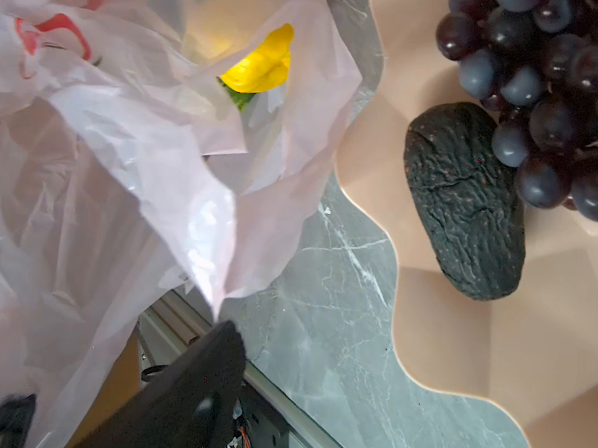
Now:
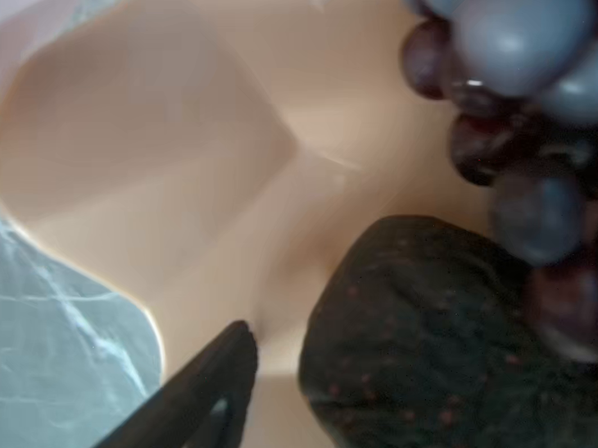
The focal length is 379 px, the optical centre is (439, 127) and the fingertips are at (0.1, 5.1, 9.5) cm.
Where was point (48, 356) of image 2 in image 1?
[342, 281]
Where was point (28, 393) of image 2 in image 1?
[335, 303]
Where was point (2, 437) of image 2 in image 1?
[325, 329]
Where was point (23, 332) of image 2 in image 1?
[332, 267]
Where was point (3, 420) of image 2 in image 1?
[325, 319]
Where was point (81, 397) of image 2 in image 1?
[357, 306]
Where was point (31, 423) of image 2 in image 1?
[337, 321]
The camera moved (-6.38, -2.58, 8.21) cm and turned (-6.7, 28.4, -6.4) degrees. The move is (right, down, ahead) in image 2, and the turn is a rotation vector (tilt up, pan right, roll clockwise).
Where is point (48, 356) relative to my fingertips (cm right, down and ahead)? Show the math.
Match in image 1: (342, 281)
Lens distortion: small
Corrected for the turn = (342, 281) rotated by (6.7, -28.4, 6.4) degrees = (79, 244)
Parallax in y = 244 - 356 = -112 px
Pixels from centre = 244 - 127 = 117 px
Depth = (focal length * move down - pixels from centre * move ahead) / parallax = (379 * (-2.58) - 117 * 8.21) / (-112) = (-977.82 - 960.57) / (-112) = -1938.39 / (-112) = 17.3 cm
Right of the camera ~ -17.9 cm
Down from the camera ~ 9.8 cm
Offset = (right, down, depth) - fingertips = (-17.9, 9.8, 17.3) - (0.1, 5.1, 9.5) = (-18.0, 4.7, 7.8) cm
Between the fingers? no
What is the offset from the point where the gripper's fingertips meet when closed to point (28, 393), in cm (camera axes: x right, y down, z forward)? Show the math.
Match in image 1: (335, 303)
Lens distortion: small
Corrected for the turn = (335, 303) rotated by (6.7, -28.4, 6.4) degrees = (65, 272)
Parallax in y = 272 - 393 = -121 px
Pixels from centre = 272 - 127 = 145 px
Depth = (focal length * move down - pixels from centre * move ahead) / parallax = (379 * (-2.58) - 145 * 8.21) / (-121) = (-977.82 - 1190.45) / (-121) = -2168.27 / (-121) = 17.9 cm
Right of the camera ~ -19.5 cm
Down from the camera ~ 11.8 cm
Offset = (right, down, depth) - fingertips = (-19.5, 11.8, 17.9) - (0.1, 5.1, 9.5) = (-19.6, 6.7, 8.4) cm
Between the fingers? no
